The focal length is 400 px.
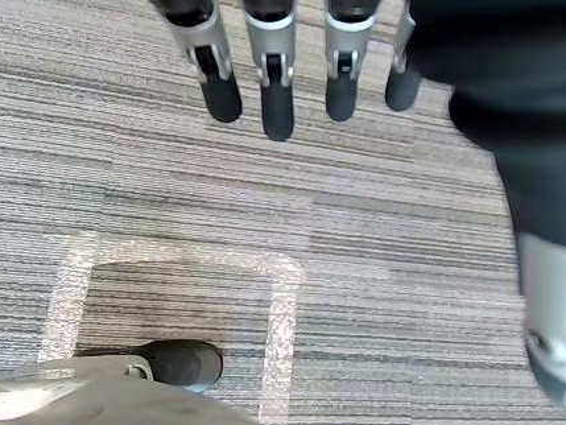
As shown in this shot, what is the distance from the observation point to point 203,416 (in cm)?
19.9

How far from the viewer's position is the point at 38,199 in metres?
0.556

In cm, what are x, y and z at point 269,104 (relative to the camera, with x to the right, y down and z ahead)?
(-0.6, -4.9, 18.0)

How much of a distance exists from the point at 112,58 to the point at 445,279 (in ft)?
1.982

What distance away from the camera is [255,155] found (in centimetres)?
60.5

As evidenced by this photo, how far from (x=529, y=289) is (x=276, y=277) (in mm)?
511

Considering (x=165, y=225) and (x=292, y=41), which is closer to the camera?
(x=292, y=41)

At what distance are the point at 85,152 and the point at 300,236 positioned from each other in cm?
32.0

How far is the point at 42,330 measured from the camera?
534 mm

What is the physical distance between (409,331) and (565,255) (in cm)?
57.6

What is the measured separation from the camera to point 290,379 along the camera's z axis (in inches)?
22.25

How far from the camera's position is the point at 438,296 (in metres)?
0.615

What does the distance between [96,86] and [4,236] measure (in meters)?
0.232

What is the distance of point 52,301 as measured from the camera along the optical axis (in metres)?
0.541

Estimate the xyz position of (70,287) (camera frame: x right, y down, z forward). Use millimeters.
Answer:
(-272, 96, 546)

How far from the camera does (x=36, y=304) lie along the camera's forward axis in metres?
0.538

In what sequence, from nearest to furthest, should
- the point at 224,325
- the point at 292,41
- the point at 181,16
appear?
the point at 181,16, the point at 292,41, the point at 224,325

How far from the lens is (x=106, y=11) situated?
23.81 inches

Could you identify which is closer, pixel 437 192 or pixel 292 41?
pixel 292 41

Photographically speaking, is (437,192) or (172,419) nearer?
(172,419)

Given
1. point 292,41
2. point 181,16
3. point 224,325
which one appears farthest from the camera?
point 224,325

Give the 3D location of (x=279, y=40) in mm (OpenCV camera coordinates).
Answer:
(-1, -65, 150)

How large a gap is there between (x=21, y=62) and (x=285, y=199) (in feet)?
1.337
